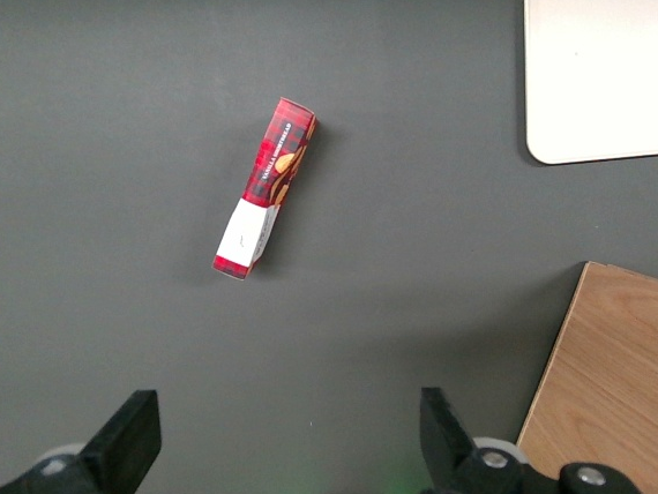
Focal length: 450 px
In the actual world, the spot at x=318, y=298 is how far from the spot at x=510, y=432 in cm? A rough figure will do. Answer: 35
Checking: how far is the red cookie box located at x=264, y=188 from the spot at x=47, y=420 in cm? A rough figure will do. Answer: 51
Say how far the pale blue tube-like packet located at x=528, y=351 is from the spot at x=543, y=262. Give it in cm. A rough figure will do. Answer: not in this picture
